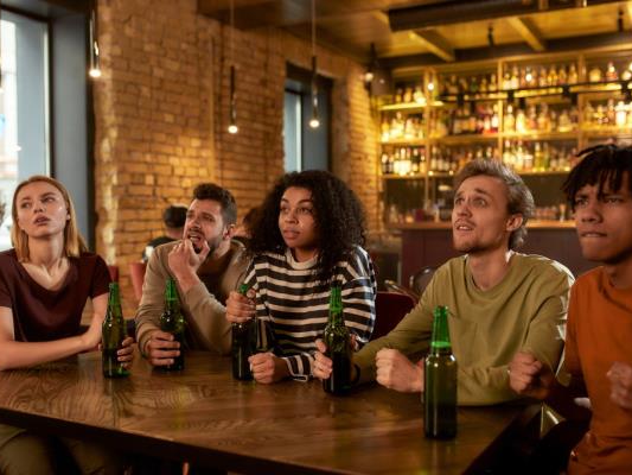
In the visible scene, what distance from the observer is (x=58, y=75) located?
492cm

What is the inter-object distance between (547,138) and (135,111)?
4554mm

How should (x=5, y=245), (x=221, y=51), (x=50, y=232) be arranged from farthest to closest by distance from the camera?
(x=221, y=51), (x=5, y=245), (x=50, y=232)

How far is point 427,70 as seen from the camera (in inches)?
321

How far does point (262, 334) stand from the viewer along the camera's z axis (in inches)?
77.0

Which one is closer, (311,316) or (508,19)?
(311,316)

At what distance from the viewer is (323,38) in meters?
7.41

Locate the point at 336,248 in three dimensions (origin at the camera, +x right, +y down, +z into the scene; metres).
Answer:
(0.06, 0.03, 2.11)

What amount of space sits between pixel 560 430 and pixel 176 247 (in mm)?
1404

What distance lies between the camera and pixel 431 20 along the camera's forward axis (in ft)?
18.2

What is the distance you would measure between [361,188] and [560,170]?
85.4 inches

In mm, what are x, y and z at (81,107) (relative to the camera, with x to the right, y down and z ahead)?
(-1624, -898, 4881)

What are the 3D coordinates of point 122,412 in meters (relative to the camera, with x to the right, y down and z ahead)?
(-0.42, 0.38, 1.55)

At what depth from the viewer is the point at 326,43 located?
7510 millimetres

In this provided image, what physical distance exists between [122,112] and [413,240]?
105 inches

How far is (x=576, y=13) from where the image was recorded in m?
6.77

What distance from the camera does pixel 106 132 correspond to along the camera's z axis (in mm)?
4906

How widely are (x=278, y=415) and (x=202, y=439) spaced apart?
211mm

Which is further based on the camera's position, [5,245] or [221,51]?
[221,51]

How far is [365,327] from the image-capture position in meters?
1.99

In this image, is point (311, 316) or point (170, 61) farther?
point (170, 61)

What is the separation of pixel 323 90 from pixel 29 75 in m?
3.69

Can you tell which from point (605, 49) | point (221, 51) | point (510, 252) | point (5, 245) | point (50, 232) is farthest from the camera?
point (605, 49)
